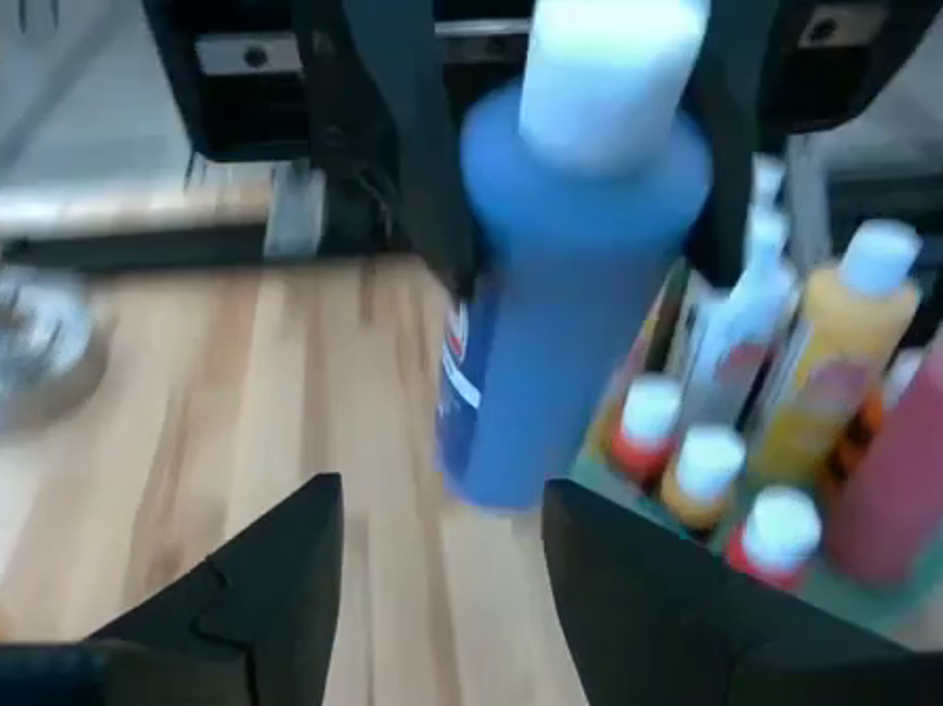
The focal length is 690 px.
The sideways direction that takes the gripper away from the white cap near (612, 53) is left.
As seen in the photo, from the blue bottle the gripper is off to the left.
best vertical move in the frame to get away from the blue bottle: down
